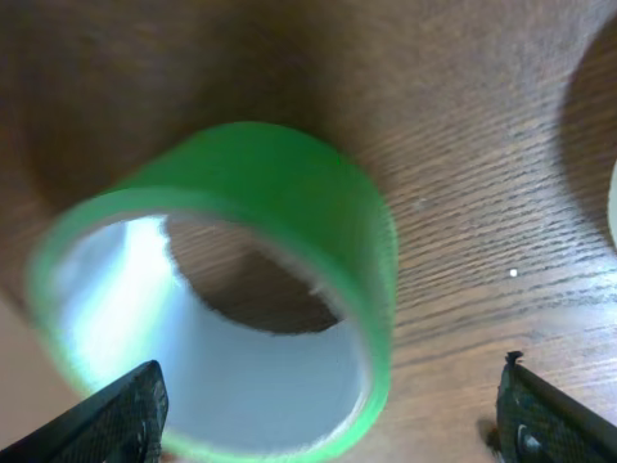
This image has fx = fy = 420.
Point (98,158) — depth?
0.145 m

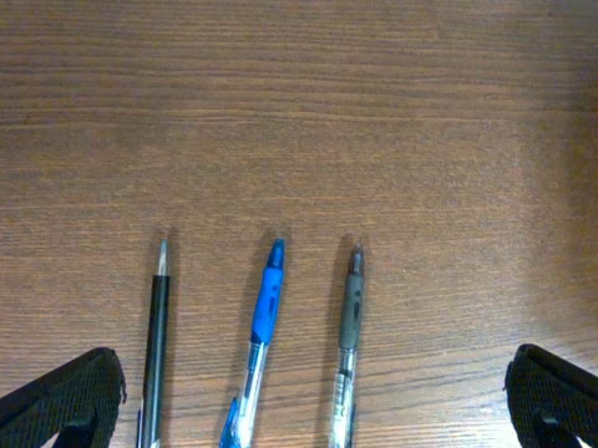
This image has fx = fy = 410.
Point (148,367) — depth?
0.219 m

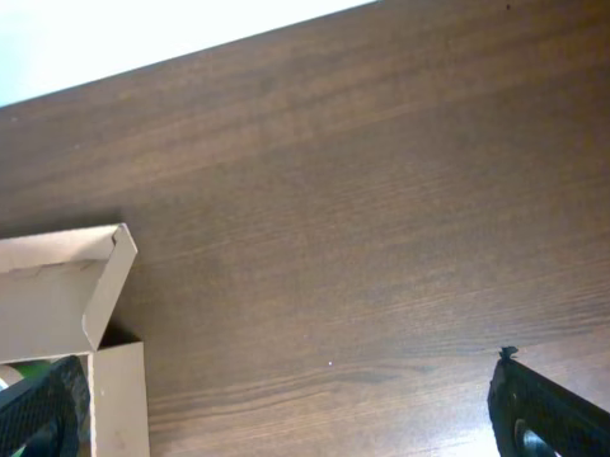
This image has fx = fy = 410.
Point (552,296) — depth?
0.431 m

